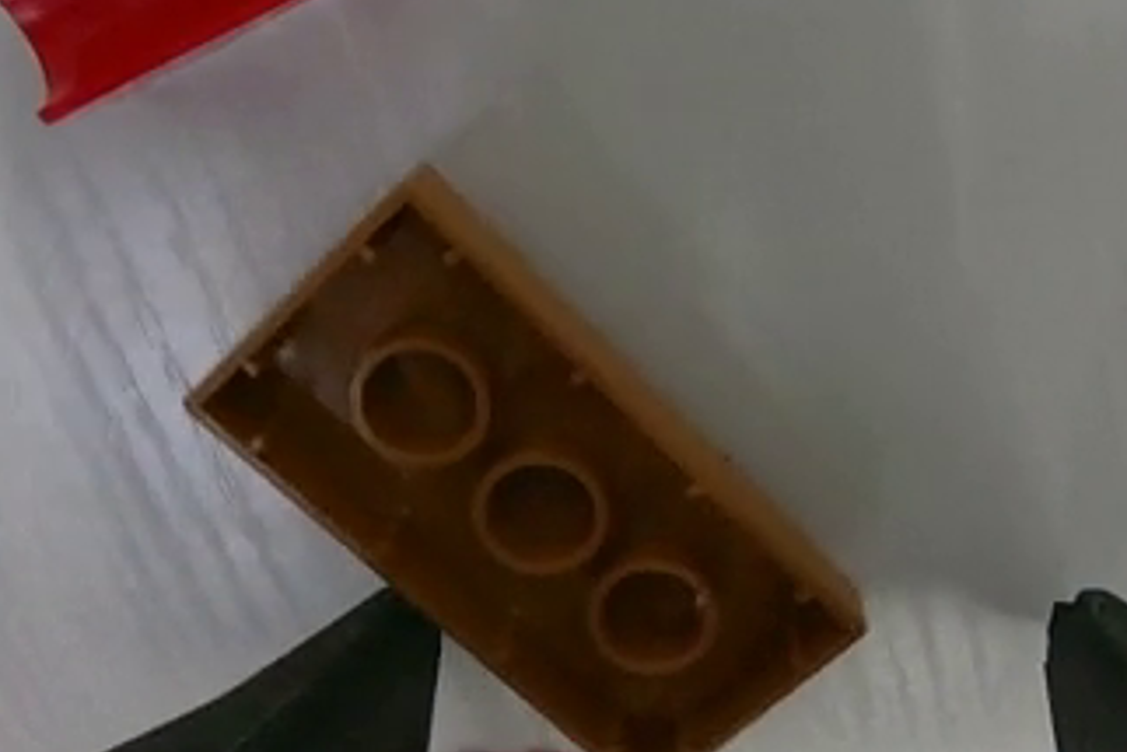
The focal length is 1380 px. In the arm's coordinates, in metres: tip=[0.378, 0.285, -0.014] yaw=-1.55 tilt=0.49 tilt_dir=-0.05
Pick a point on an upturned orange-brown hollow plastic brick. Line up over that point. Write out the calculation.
Upturned orange-brown hollow plastic brick: at (533, 491)
Going straight down, the gripper lands at: (738, 621)
Gap right in the picture ≈ -0.021 m
Gap up in the picture ≈ 0.016 m
Picture right, in the arm's axes = (cos(yaw), sin(yaw)) = (cos(-1.55), sin(-1.55)) = (0.021, -1.000)
Picture up, in the arm's axes = (-sin(yaw), cos(yaw)) = (1.000, 0.021)
Move = gap right * picture right + gap up * picture up = -0.021 * (0.021, -1.000) + 0.016 * (1.000, 0.021) = (0.016, 0.021) m
Goal = tip + move = (0.378, 0.285) + (0.016, 0.021) = (0.394, 0.306) m
Distance to move = sqrt(0.016^2 + 0.021^2) = 0.026 m
Lined up before moving (within 0.02 m)? 0.026 >= 0.02, so no
